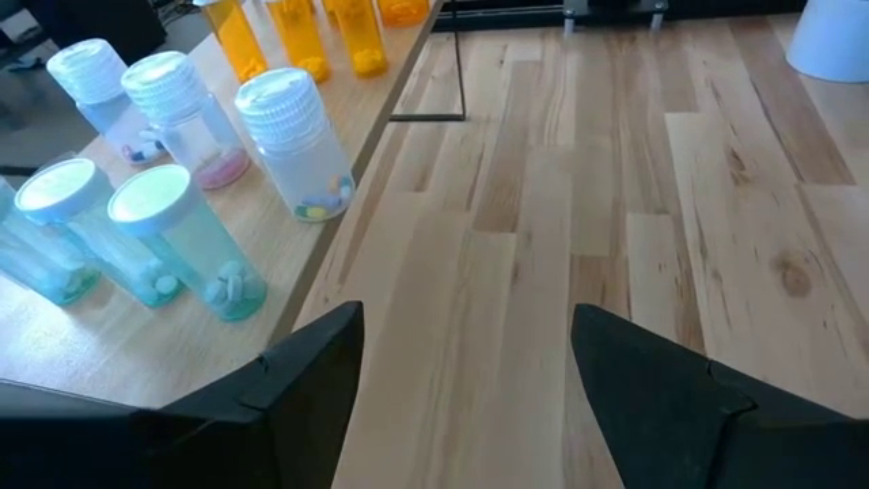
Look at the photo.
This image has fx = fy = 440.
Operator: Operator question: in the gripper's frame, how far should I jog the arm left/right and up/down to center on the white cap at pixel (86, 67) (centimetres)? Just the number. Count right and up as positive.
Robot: [-18.7, 6.6]
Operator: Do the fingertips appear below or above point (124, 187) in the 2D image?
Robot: below
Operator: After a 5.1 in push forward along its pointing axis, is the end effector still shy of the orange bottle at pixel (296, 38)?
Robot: yes
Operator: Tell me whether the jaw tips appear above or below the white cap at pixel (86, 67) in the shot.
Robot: below
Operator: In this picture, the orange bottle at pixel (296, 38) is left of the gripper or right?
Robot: left
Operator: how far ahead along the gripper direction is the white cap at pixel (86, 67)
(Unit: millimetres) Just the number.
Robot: 139
